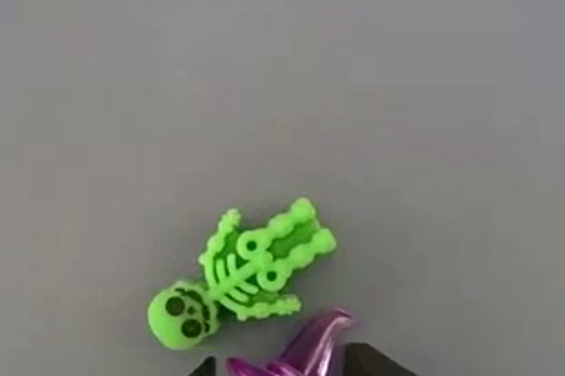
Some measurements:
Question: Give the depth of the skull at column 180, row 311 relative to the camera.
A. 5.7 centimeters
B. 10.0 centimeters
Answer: B

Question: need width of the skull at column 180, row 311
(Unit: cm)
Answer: 1.1 centimeters

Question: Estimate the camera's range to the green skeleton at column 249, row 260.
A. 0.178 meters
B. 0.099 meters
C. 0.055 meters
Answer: B

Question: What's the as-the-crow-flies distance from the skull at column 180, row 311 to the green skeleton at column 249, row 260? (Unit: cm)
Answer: 1.4 centimeters

